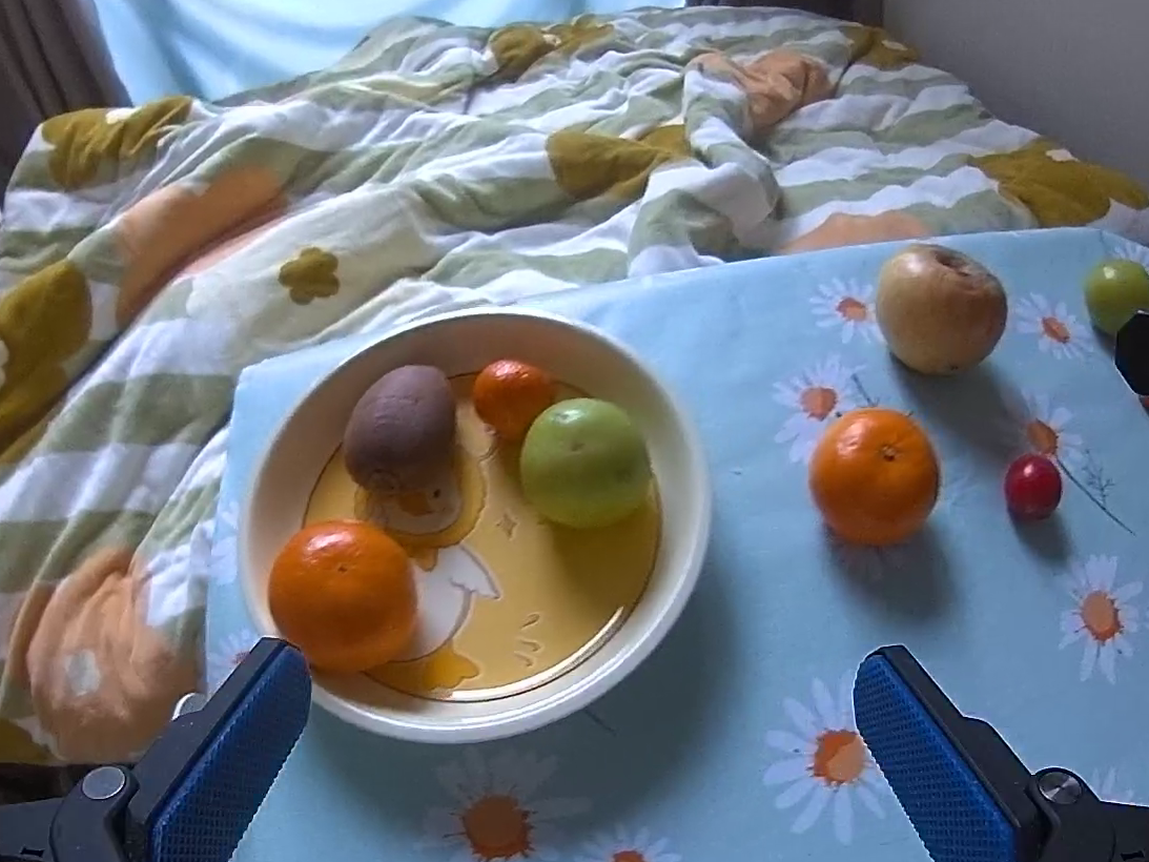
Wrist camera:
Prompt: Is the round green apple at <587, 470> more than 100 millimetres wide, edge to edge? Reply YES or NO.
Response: NO.

